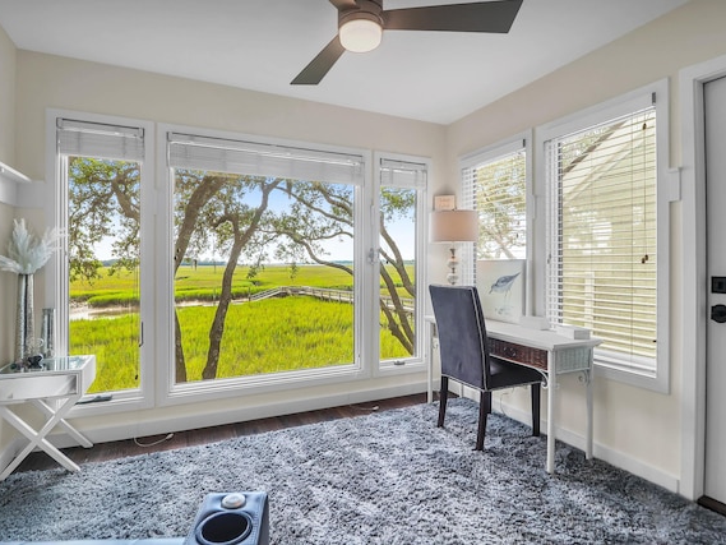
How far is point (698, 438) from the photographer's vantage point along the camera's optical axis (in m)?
2.12

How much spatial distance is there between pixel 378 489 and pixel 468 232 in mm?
2041

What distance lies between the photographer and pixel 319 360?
3.57m

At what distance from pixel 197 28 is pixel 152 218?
1250 mm

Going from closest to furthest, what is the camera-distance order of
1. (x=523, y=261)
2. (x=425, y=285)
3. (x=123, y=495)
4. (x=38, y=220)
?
(x=123, y=495) < (x=38, y=220) < (x=523, y=261) < (x=425, y=285)

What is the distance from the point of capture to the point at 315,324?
3.60 m

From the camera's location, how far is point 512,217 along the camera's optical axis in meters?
3.29

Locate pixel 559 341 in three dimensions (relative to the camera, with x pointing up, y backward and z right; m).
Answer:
(-0.40, -2.44, 1.15)

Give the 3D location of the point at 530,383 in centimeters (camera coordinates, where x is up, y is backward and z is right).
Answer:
(-71, -266, 107)

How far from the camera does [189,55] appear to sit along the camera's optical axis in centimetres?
258

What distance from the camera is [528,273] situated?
307 cm

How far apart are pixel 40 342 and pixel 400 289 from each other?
2782 millimetres

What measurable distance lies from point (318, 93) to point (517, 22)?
5.00 ft

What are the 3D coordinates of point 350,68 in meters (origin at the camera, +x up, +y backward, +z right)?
(1.40, -2.80, -0.09)

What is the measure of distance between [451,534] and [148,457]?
184 cm

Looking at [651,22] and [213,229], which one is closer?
[651,22]

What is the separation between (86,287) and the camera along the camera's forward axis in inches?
107

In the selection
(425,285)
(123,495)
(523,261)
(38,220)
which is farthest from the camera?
(425,285)

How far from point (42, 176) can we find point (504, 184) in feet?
10.8

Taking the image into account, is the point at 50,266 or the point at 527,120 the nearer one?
the point at 50,266

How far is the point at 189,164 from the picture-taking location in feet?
9.60

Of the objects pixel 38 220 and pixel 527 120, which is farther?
pixel 527 120

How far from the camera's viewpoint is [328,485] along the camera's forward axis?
7.22 ft
